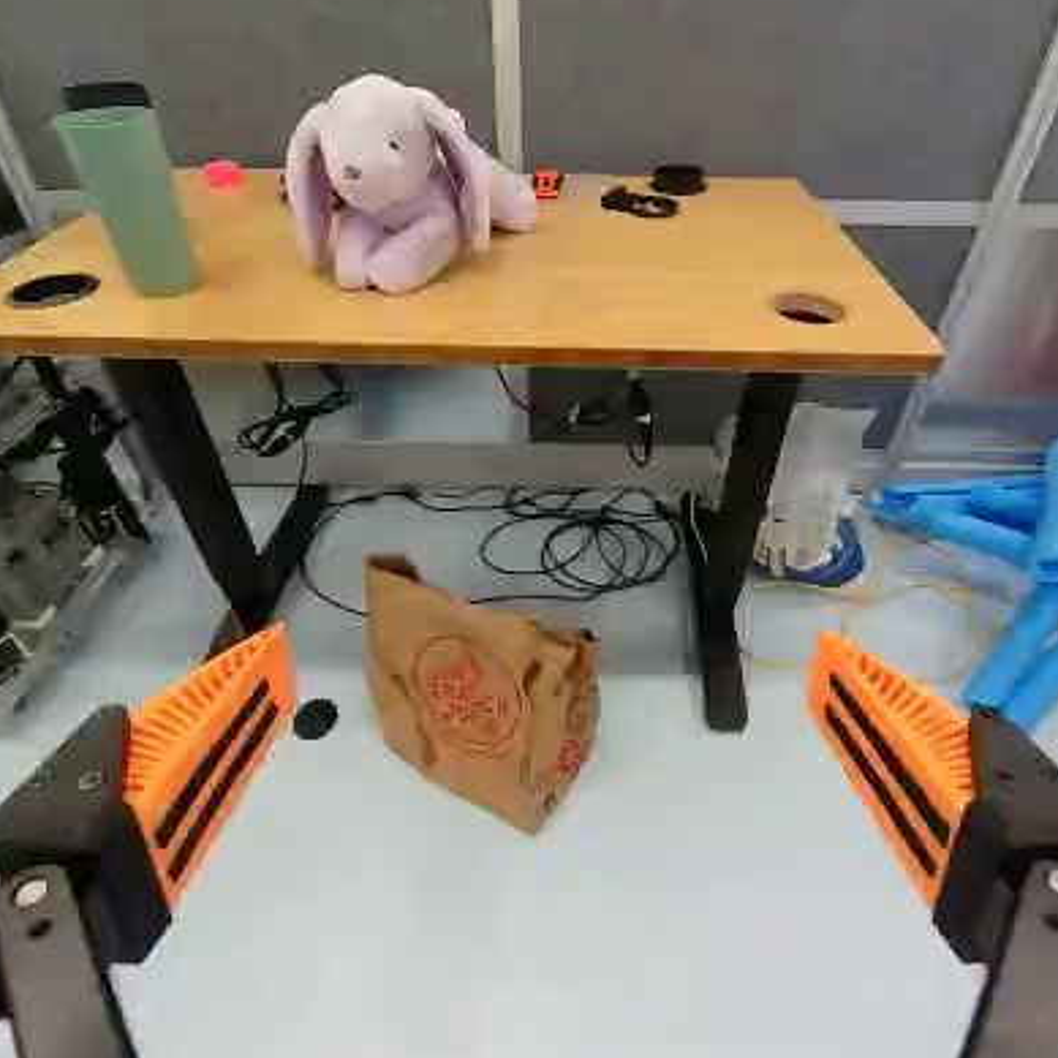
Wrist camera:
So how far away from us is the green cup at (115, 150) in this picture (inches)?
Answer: about 23.1 in
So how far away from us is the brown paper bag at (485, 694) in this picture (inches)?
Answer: about 36.0 in
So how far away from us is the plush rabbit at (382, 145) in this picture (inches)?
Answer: about 24.4 in
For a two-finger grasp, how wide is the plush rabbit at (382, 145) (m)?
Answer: about 0.202 m
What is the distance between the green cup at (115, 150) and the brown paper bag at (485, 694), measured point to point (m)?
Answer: about 0.739 m
